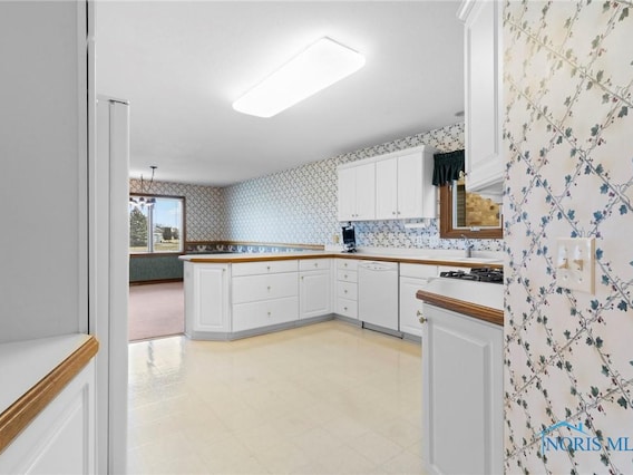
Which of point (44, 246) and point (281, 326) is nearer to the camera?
point (44, 246)

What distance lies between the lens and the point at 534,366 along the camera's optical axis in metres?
0.93

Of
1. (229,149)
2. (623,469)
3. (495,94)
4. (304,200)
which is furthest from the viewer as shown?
(304,200)

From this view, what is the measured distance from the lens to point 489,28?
1380mm

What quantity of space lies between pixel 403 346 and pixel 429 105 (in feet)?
7.97

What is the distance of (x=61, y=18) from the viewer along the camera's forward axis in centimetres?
80

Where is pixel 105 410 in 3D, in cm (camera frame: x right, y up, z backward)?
(-87, -71, -137)

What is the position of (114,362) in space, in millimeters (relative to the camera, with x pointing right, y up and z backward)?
(-849, -526, -1398)

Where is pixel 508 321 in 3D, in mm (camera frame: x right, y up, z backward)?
(576, -253, -1050)

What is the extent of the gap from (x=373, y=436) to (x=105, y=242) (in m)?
1.68

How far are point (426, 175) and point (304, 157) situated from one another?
91.4 inches

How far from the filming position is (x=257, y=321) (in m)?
3.83

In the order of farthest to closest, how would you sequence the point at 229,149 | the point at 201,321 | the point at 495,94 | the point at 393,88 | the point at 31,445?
the point at 229,149 > the point at 201,321 > the point at 393,88 > the point at 495,94 > the point at 31,445

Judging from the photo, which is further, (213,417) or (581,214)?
(213,417)

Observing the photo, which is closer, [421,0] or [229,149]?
[421,0]

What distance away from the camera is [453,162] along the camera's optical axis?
385 cm

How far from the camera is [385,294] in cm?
390

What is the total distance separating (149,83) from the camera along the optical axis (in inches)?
111

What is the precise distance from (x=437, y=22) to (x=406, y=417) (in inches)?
94.5

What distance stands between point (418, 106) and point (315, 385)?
2768mm

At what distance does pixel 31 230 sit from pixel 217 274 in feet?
9.56

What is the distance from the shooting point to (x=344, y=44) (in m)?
2.30

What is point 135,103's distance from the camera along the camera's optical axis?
3.27 m
